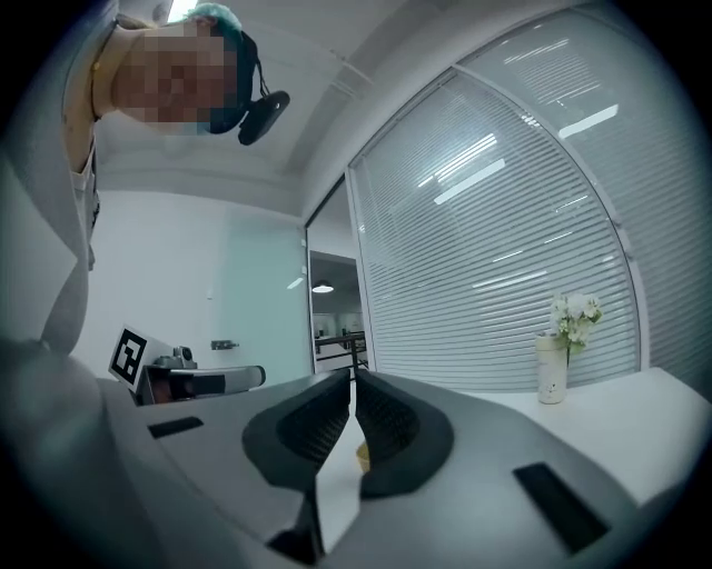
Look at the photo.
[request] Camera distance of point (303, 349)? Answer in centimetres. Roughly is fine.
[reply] 154 centimetres
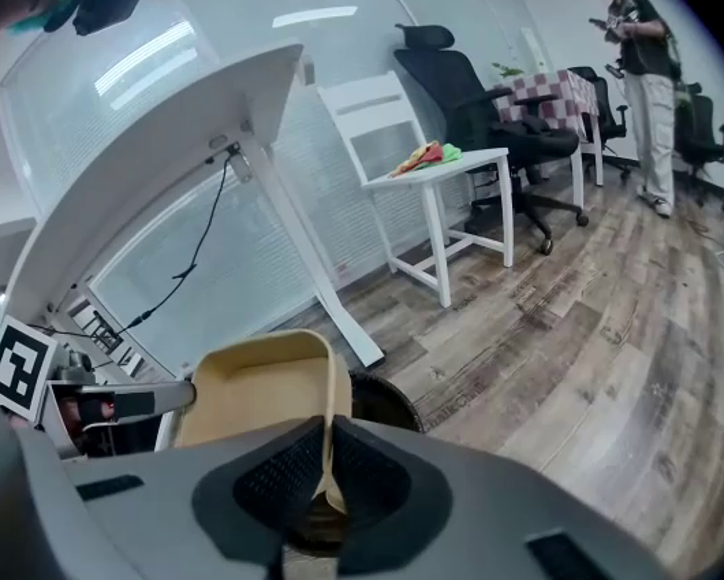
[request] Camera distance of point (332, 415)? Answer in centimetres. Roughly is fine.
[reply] 10 centimetres
